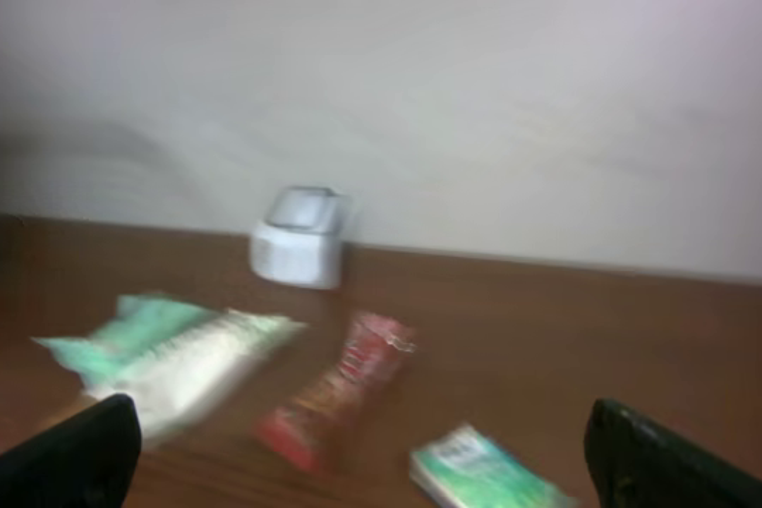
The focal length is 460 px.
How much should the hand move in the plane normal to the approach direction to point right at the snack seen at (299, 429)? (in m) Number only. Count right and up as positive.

-0.044, -0.180

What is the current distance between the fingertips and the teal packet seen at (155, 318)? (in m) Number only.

0.396

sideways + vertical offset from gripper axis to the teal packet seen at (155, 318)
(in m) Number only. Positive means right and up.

-0.198, -0.168

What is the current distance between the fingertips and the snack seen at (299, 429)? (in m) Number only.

0.253

